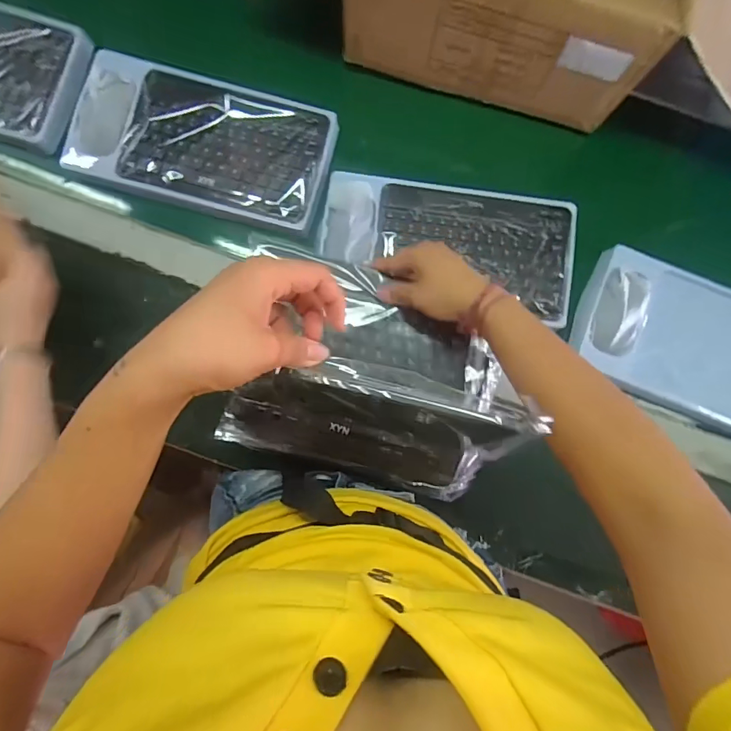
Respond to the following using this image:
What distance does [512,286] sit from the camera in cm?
59.0

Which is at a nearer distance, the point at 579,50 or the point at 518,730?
the point at 518,730

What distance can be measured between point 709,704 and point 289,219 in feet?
1.896

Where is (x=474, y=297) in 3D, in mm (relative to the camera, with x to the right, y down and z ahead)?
(99, -61, 412)

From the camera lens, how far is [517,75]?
56.3 centimetres

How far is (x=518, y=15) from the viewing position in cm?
48.8

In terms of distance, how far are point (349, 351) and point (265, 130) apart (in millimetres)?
334

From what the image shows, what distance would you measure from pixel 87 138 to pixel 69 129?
0.025 meters

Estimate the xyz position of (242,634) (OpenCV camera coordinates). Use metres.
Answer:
(-0.045, 0.098, 0.166)

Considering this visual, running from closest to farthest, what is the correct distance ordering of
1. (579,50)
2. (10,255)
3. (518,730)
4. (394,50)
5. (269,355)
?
(518,730) → (269,355) → (10,255) → (579,50) → (394,50)

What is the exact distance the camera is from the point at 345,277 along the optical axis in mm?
476

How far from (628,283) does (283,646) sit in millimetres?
587

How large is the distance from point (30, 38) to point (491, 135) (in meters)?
0.792

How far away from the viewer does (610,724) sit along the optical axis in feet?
0.498

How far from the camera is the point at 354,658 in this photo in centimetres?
16.5

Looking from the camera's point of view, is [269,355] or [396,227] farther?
[396,227]

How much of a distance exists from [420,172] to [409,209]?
445 mm

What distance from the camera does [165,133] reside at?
23.52 inches

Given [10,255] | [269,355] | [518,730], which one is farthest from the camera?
[10,255]

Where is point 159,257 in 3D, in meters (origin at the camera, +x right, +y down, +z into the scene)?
(-0.305, -0.159, 0.677)

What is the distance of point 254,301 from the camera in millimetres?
255

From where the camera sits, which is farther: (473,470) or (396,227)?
(396,227)

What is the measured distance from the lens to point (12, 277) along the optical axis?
1.535 feet
